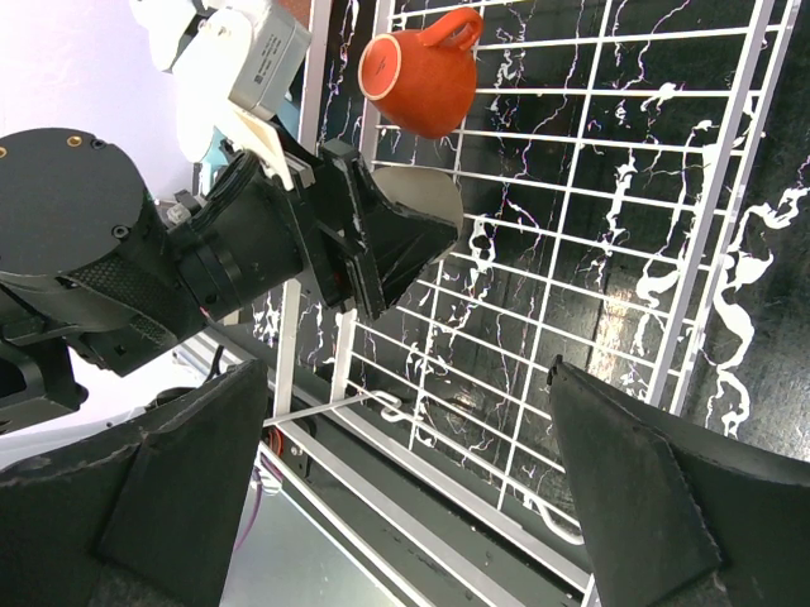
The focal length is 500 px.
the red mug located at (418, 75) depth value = 289mm
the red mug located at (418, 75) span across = 71mm
